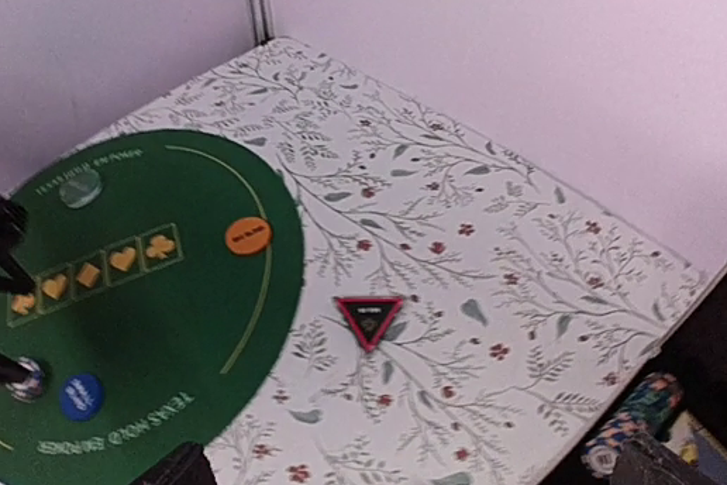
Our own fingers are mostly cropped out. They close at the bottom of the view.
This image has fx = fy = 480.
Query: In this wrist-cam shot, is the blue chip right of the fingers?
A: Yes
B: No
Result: B
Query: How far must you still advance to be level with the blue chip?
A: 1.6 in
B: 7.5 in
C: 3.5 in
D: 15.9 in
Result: B
